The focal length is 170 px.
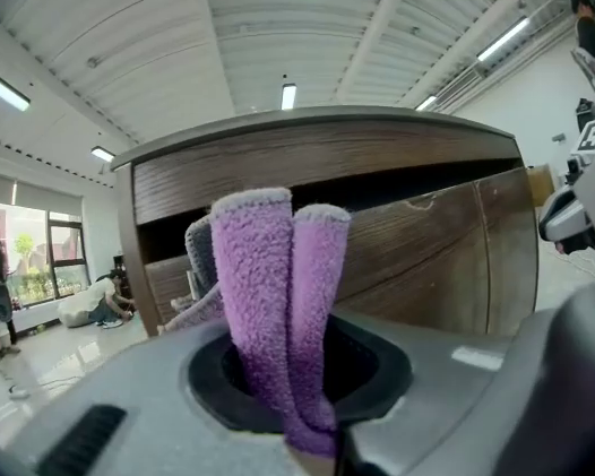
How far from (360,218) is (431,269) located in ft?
0.30

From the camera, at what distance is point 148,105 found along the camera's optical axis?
1537 millimetres

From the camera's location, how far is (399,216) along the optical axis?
0.413 ft

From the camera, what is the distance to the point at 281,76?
1.89 metres

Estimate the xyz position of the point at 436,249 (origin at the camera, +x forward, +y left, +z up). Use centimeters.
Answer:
(13.6, -12.8, -1.3)

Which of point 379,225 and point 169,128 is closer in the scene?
point 379,225

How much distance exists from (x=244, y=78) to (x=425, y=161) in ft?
9.34

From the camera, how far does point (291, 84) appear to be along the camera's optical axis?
5.940 feet

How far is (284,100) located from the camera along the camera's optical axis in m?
2.05

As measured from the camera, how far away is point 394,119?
12.9 centimetres

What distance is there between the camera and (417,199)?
0.13 meters

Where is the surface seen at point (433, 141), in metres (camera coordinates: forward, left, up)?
(0.138, -0.147, 0.099)

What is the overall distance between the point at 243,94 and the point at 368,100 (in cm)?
253.1

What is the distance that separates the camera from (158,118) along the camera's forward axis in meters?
1.85

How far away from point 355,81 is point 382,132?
3514mm

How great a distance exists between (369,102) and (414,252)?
4.23 metres

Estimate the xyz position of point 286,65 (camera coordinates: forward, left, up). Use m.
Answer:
(1.699, 0.121, 2.400)

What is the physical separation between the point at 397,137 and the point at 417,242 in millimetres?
98

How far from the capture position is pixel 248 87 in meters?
1.96
